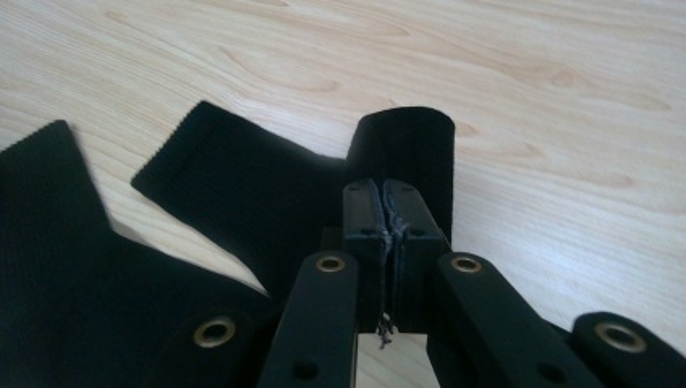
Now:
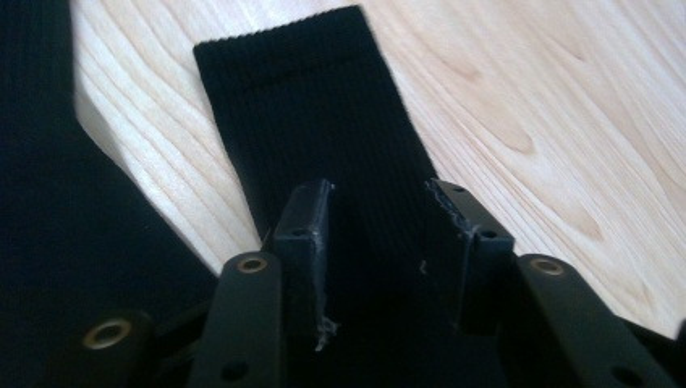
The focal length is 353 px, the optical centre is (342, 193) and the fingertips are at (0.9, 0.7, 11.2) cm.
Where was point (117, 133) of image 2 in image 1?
[135, 231]
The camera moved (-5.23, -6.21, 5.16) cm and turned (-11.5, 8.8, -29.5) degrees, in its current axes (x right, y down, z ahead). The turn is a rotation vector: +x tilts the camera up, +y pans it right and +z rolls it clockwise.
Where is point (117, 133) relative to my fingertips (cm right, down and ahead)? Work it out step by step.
Match in image 1: (135, 231)
Lens distortion: small
Corrected for the turn = (135, 231) rotated by (11.5, -8.8, 29.5) degrees = (77, 25)
Disparity in y = 25 − 133 = -108 px
Pixels from centre = 25 − 193 = -168 px
Depth = (focal length × move down − pixels from centre × move ahead) / disparity = (353 × (-6.21) − (-168) × 5.16) / (-108) = (-2192.13 − (-866.88)) / (-108) = -1325.25 / (-108) = 12.3 cm
Right of the camera = (x − centre x) × depth / focal length = (117 − 342) × 12.3 / 353 = -7.8 cm
Down from the camera = (y − centre y) × depth / focal length = (133 − 193) × 12.3 / 353 = -2.1 cm
Offset = (right, down, depth) − fingertips = (-7.8, -2.1, 12.3) − (0.9, 0.7, 11.2) = (-8.7, -2.8, 1.1) cm
Would the fingertips close on that exact spot? no
